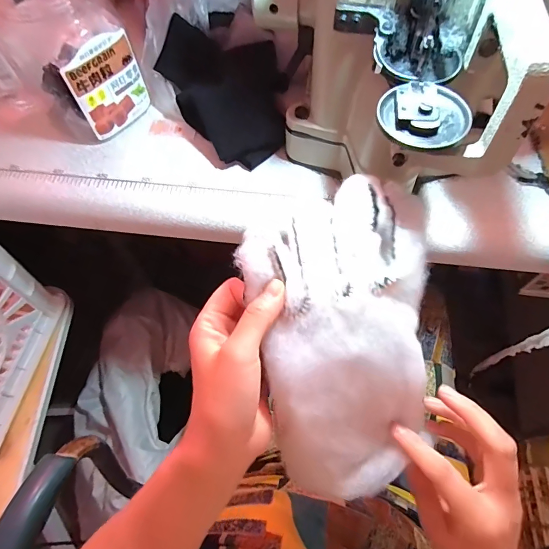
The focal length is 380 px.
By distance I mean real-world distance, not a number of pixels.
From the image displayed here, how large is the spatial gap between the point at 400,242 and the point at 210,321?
140mm

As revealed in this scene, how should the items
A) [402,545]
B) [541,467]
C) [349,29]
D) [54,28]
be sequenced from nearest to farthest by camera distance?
[349,29], [402,545], [54,28], [541,467]

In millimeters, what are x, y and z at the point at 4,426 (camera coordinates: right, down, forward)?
(-352, 201, 492)

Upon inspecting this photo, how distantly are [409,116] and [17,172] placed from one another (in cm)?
41.3

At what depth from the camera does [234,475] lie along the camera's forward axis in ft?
0.79

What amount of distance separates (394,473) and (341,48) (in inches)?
13.05

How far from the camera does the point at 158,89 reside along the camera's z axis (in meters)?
0.47

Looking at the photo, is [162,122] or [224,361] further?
[162,122]

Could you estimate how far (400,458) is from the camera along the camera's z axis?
0.870 ft

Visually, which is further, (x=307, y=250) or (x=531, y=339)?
(x=531, y=339)

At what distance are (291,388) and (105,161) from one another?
0.34 meters

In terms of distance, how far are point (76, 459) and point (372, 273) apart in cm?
35.0

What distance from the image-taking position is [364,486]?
266mm

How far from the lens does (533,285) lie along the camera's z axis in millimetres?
517

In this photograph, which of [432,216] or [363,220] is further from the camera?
[432,216]

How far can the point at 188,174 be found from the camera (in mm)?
420

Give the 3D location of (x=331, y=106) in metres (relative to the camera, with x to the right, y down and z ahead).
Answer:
(0.054, -0.154, 0.362)

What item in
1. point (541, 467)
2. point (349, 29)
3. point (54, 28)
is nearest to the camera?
point (349, 29)

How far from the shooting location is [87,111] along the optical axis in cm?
41.6

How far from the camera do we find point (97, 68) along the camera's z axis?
0.40 m

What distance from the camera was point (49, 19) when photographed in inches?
15.50

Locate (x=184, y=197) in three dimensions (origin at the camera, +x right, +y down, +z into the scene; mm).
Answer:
(-95, -80, 413)

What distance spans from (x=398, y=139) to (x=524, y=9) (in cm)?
9.4
